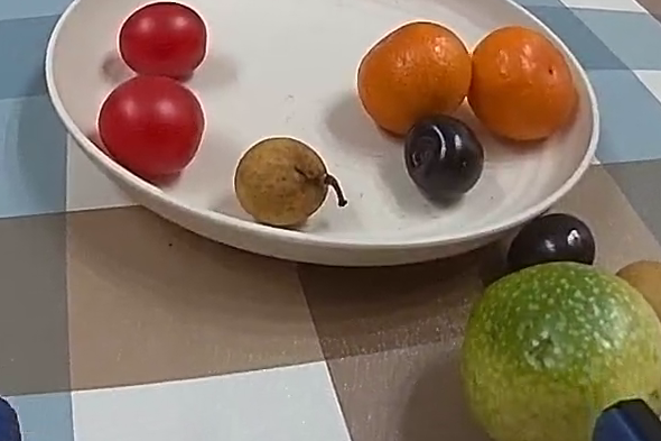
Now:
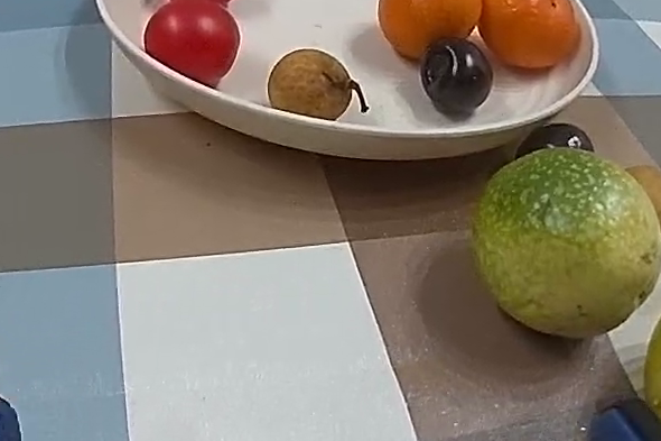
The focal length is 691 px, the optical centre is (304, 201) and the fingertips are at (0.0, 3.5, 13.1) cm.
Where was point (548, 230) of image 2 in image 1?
[547, 372]
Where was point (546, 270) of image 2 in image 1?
[543, 415]
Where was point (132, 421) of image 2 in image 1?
out of view
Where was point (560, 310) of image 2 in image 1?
out of view
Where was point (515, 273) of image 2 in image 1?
[508, 413]
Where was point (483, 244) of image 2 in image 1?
[473, 376]
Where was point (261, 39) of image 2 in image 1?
[229, 116]
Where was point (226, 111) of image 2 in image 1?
[189, 216]
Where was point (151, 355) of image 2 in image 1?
out of view
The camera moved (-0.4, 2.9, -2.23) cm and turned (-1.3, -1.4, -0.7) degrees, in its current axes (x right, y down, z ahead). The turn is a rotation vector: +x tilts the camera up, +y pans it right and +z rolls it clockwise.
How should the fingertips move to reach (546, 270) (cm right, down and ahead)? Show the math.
Same point in image 1: (543, 415)
Lens distortion: too large to triangulate
Depth ≈ 17.2 cm
Right of the camera ≈ 6.3 cm
Down from the camera ≈ 1.8 cm
Offset = (right, down, depth) - fingertips = (6.3, 1.8, 17.2) - (0.0, 3.5, 13.1) = (6.3, -1.7, 4.1) cm
Between the fingers? no
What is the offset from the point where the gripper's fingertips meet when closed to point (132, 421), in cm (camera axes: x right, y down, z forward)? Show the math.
Same point in image 1: out of view, so can't triangulate
Depth ≈ 16.7 cm
Right of the camera ≈ -4.4 cm
Down from the camera ≈ 5.6 cm
Offset = (right, down, depth) - fingertips = (-4.4, 5.6, 16.7) - (0.0, 3.5, 13.1) = (-4.4, 2.1, 3.6) cm
Between the fingers? no
